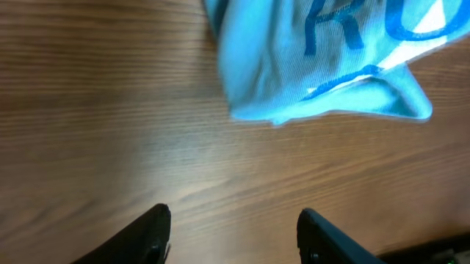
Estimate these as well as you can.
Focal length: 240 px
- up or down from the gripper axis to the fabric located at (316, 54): Up.
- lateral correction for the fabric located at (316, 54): Right.
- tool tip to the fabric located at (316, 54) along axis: 4.4 cm.
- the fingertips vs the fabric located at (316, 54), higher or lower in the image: Lower.
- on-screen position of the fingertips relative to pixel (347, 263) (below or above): Above.
